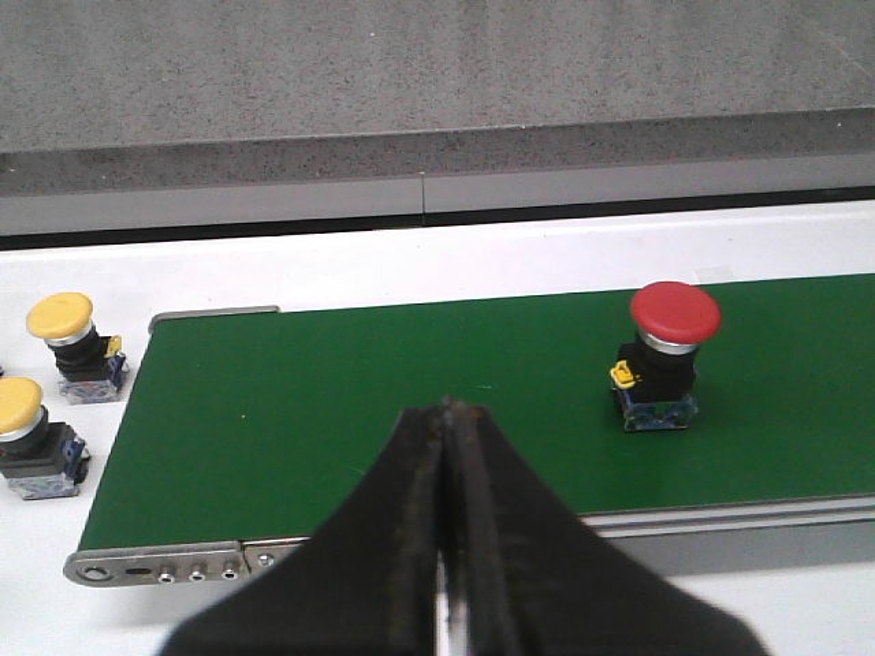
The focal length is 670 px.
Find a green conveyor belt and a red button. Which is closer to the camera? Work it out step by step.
Green conveyor belt: pixel (260, 416), depth ≈ 36.1 cm
Red button: pixel (673, 310), depth ≈ 31.8 cm
Comparison: 31.8 < 36.1
Closer: red button
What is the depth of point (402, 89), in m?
0.568
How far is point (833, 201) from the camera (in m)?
0.601
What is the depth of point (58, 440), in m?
0.387
